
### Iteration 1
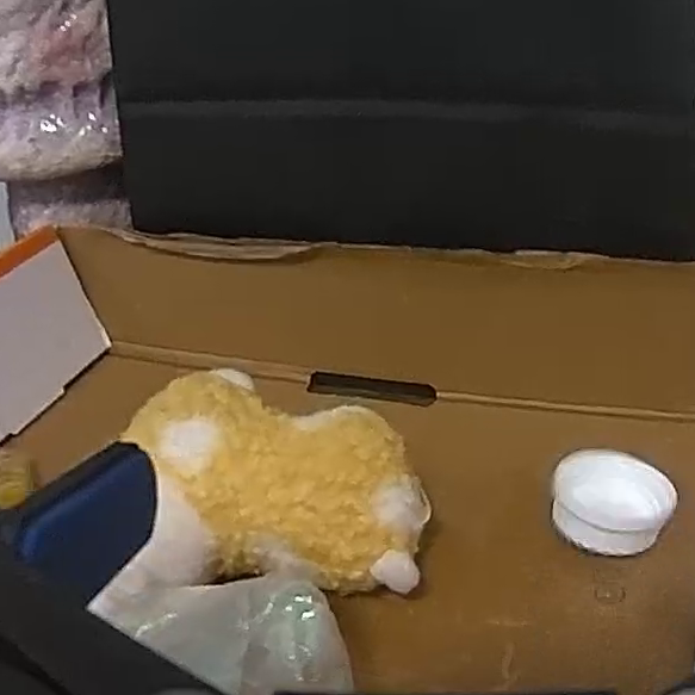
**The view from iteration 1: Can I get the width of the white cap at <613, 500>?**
0.042m


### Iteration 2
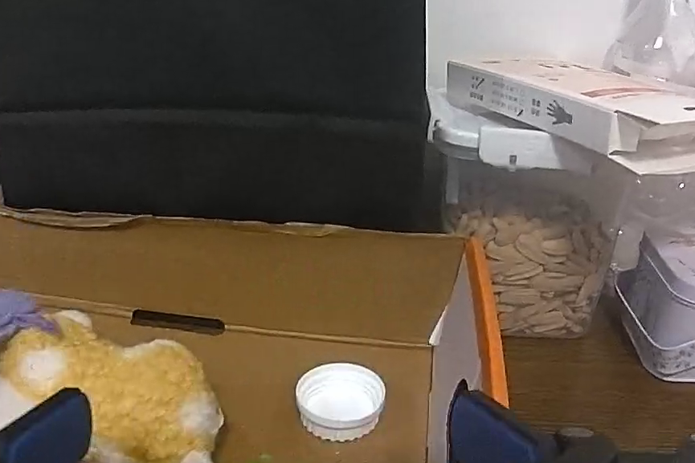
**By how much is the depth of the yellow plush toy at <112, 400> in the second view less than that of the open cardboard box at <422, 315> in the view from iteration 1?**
0.138m

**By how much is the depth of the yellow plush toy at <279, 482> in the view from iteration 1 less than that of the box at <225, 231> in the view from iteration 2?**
0.062m

